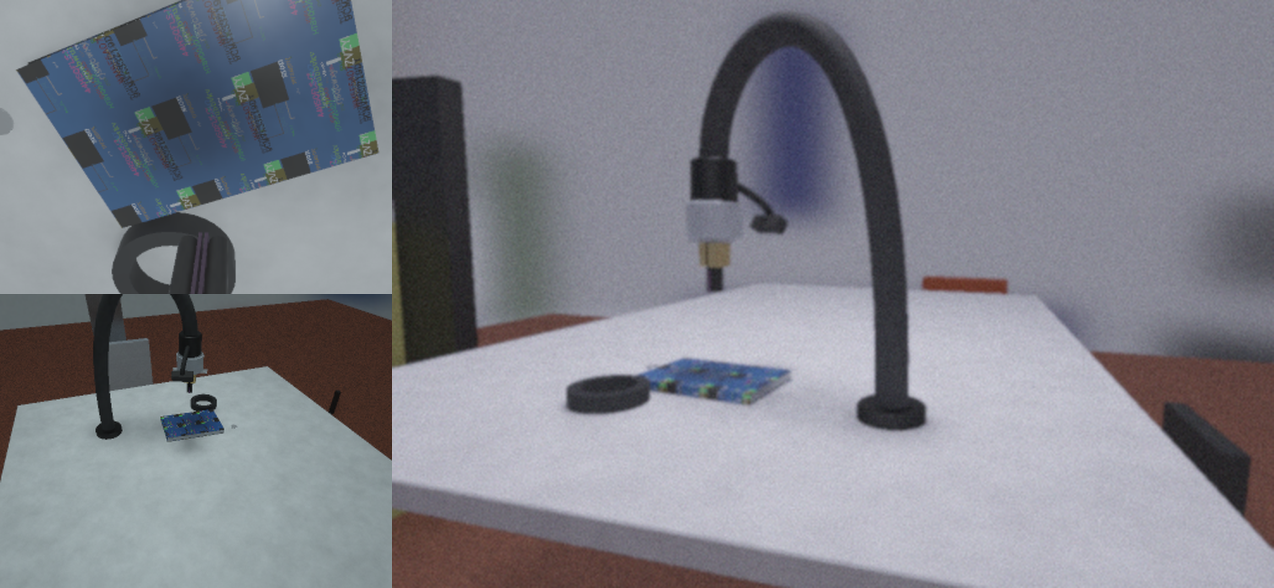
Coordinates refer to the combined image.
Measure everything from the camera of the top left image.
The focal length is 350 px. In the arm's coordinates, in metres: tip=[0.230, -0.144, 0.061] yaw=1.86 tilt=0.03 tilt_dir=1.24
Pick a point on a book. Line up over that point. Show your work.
Book: at (214, 91)
Where the gripper would land: (214, 112)
Gap right in the image ≈ 0.000 m
Gap up in the image ≈ 0.015 m
Image right, in the arm's axes = (cos(yaw), sin(yaw)) = (cos(1.86), sin(1.86)) = (-0.285, 0.958)
Image up, in the arm's axes = (-sin(yaw), cos(yaw)) = (-0.958, -0.285)
Move = gap right * image right + gap up * image up = 0.000 * (-0.285, 0.958) + 0.015 * (-0.958, -0.285) = (-0.014, -0.004) m
Goal = tip + move = (0.230, -0.144) + (-0.014, -0.004) = (0.216, -0.148) m
Length of the move = sqrt((-0.014)^2 + (-0.004)^2) = 0.015 m
Already lined up (within 0.02 m)? 0.015 < 0.02, so yes
